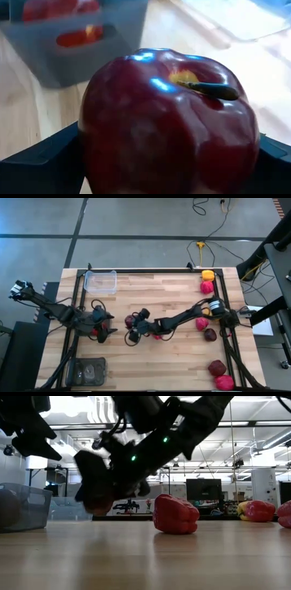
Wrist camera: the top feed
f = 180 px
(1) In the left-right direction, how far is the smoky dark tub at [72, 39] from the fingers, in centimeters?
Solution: Close to 7.0 centimeters to the left.
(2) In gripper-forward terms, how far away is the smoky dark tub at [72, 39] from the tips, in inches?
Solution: About 2.8 inches, forward only.
